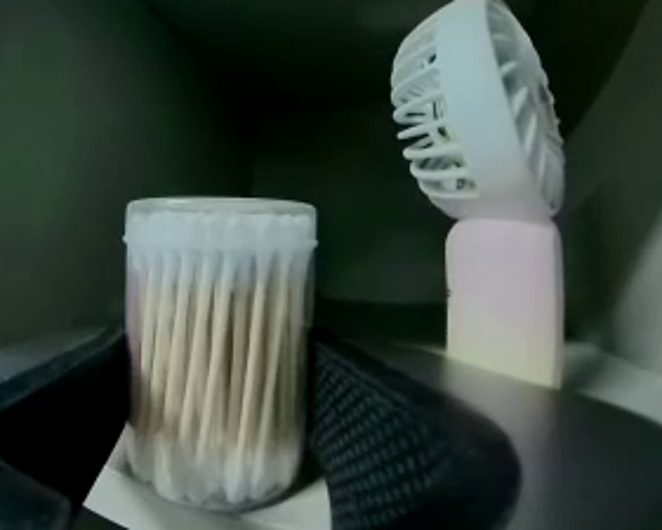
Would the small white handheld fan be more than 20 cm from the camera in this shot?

No

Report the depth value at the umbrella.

The camera can't see the umbrella from here.

